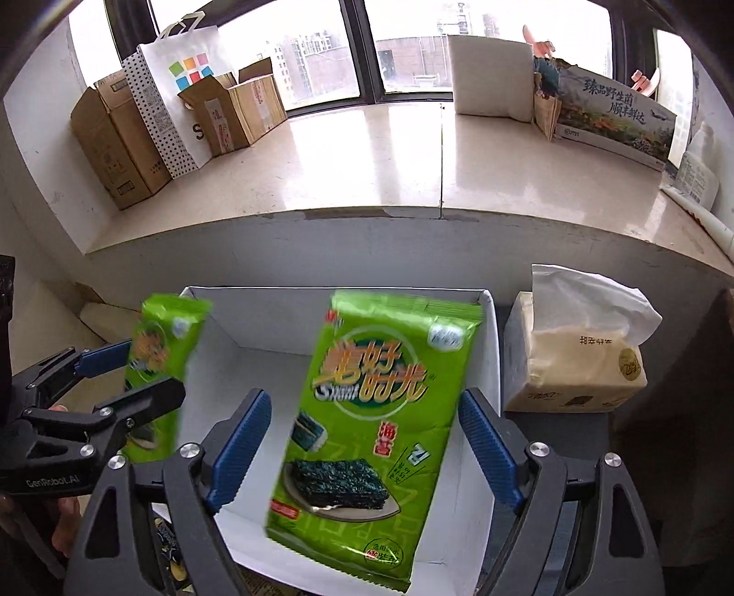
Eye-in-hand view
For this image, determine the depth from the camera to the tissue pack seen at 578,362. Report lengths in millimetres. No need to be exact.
176
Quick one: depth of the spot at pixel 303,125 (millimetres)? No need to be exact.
535
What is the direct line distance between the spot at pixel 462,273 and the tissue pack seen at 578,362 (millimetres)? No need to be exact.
156
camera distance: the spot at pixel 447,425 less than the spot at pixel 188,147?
Yes
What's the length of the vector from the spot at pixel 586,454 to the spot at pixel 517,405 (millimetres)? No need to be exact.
104
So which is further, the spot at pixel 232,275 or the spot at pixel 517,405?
spot at pixel 232,275
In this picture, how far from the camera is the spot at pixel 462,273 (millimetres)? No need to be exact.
290
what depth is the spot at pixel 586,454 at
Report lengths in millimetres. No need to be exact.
189
